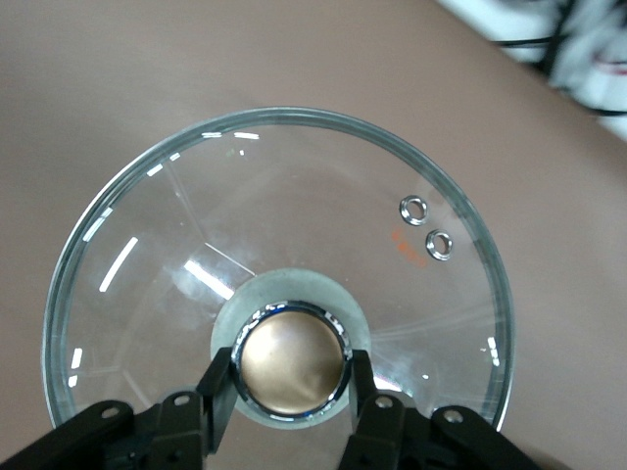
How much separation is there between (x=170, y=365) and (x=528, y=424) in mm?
368

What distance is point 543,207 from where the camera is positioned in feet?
1.230

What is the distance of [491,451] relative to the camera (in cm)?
9.4

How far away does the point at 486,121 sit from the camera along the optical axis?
1.205 feet

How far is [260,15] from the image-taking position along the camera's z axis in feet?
1.162

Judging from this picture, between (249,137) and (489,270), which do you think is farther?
(249,137)

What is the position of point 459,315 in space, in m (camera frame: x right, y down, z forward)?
(0.084, 0.045, 0.222)

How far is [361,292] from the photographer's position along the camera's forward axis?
10.59 inches

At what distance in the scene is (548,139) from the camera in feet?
1.215

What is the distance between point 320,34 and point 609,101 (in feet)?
0.933

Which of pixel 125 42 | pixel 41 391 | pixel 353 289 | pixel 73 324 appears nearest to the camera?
pixel 73 324

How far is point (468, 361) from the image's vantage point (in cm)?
21.5

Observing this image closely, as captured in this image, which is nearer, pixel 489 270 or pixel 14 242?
pixel 489 270

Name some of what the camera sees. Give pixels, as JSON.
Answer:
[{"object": "glass lid", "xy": [294, 244]}]

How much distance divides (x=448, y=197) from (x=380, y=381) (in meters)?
0.110

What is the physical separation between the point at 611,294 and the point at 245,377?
15.93 inches

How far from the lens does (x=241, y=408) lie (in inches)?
5.88

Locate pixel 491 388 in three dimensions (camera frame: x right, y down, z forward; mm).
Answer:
(94, 80, 203)
